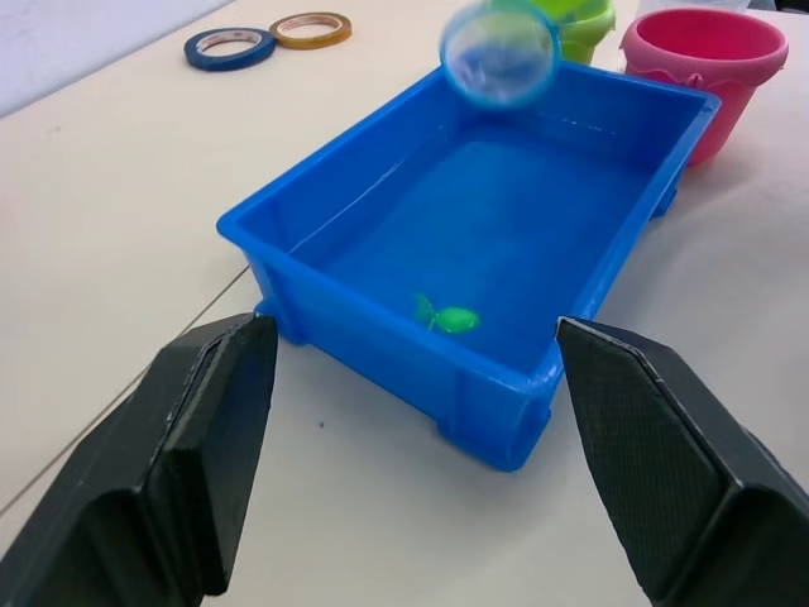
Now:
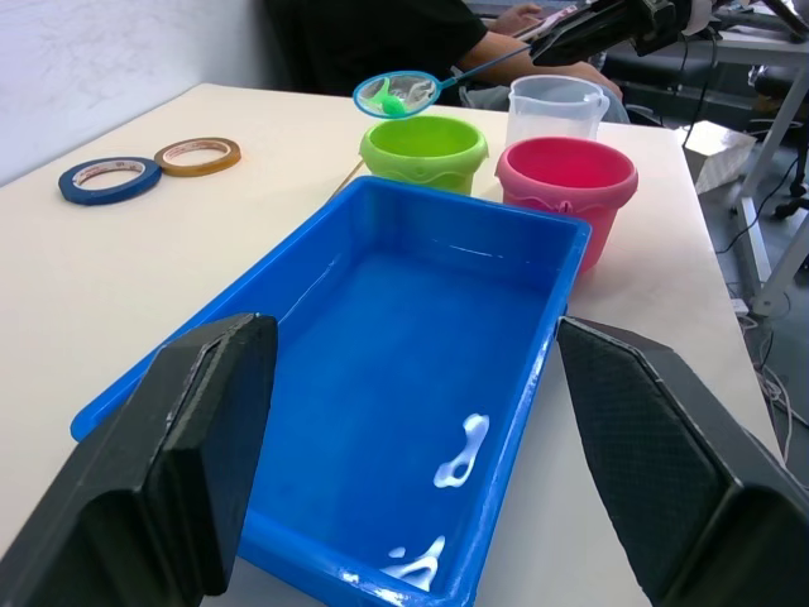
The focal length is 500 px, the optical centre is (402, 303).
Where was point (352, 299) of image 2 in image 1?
[453, 167]
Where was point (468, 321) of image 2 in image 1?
[568, 197]
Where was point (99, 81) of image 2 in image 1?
out of view
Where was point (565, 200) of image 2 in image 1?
[696, 72]
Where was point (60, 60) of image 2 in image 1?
out of view
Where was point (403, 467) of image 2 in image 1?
[490, 313]
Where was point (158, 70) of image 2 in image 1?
out of view
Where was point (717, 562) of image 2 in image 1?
on the gripper
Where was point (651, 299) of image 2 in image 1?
[775, 195]
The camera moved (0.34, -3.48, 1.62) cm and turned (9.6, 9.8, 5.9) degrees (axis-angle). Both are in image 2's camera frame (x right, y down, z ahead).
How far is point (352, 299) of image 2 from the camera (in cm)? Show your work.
In image 1: (453, 167)
Lens distortion: small
Corrected for the turn = (453, 167) rotated by (-9.6, -9.8, -5.9) degrees = (357, 254)
Shift in y = 254 − 299 = -45 px
Pixels from centre = 254 − 303 = -49 px
Depth = (focal length × move down − pixels from centre × move ahead) / shift = (500 × (-3.48) − (-49) × 1.62) / (-45) = (-1740 − (-79.38)) / (-45) = -1660.62 / (-45) = 36.9 cm
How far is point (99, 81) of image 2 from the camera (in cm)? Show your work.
In image 1: out of view, so can't triangulate
Estimated depth ≈ 66.0 cm
